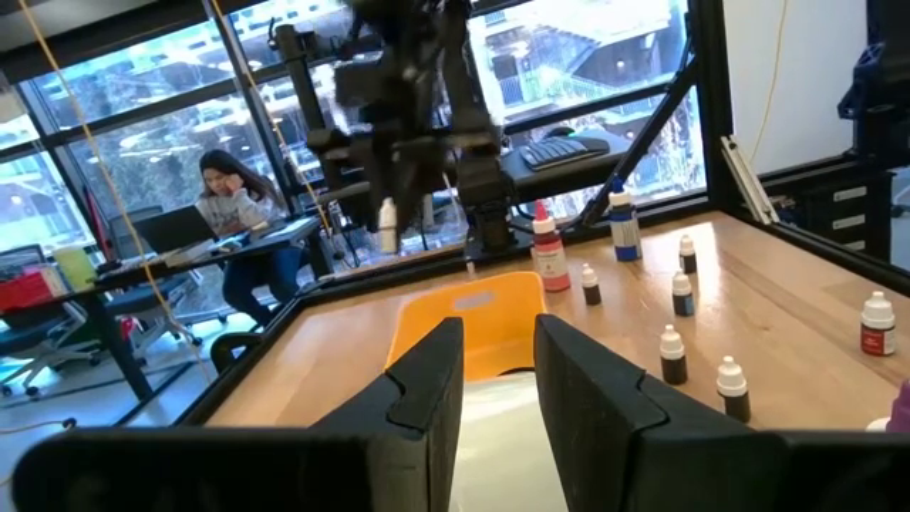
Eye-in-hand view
Query: I need the approach-axis distance from the fingertips to the bottle @ [876, 327]. (Unit: m)
Result: Approx. 0.237 meters
Query: Left or right of the claw is the bottle @ [876, 327]?
Result: Right
